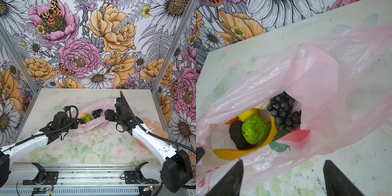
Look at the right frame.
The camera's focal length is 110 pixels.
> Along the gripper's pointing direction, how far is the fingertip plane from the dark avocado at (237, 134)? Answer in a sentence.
Along the tool axis, the dark avocado at (237, 134) sits beyond the tool tip by 0.170 m.
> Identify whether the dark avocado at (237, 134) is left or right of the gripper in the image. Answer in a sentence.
Measured against the claw, the dark avocado at (237, 134) lies left.
